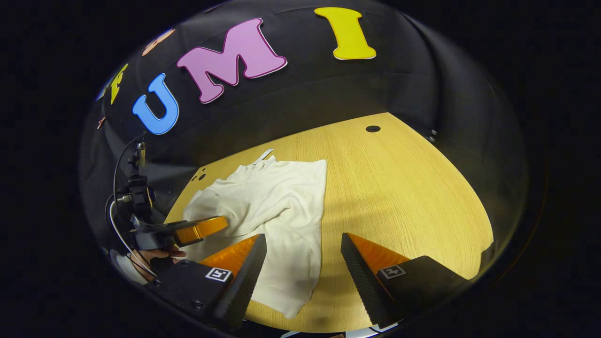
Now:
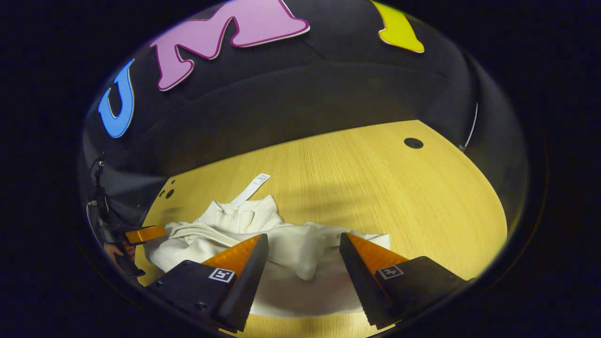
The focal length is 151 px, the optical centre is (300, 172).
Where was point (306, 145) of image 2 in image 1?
[297, 133]
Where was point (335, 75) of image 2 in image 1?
[306, 90]
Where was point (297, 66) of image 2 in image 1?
[284, 88]
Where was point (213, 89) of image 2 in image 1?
[238, 103]
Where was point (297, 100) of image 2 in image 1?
[287, 107]
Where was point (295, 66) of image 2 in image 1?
[282, 88]
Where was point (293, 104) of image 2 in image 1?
[285, 109]
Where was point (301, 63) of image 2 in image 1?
[285, 85]
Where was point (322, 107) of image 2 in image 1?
[303, 109]
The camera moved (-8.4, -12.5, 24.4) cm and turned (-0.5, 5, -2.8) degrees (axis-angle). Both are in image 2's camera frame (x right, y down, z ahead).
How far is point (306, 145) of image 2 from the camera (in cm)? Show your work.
In image 1: (297, 133)
Lens distortion: too large to triangulate
Depth ≈ 44.9 cm
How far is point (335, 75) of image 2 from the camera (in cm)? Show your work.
In image 1: (306, 90)
Lens distortion: too large to triangulate
Depth ≈ 28.1 cm
